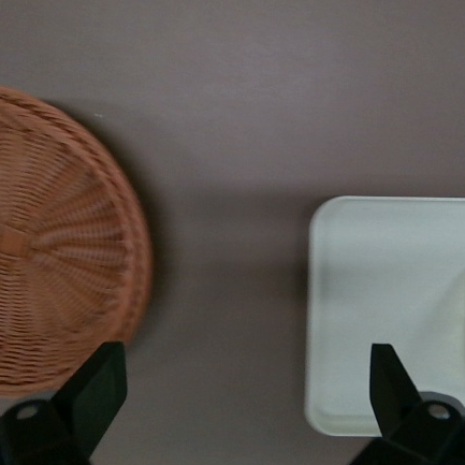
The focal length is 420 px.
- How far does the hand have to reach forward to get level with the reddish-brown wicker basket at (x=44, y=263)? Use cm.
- It's 24.9 centimeters.
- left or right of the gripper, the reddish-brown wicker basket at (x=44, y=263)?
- Should be left.
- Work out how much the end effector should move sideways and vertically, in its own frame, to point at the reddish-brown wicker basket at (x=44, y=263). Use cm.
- Shift 22.4 centimeters to the left and 3.8 centimeters down.
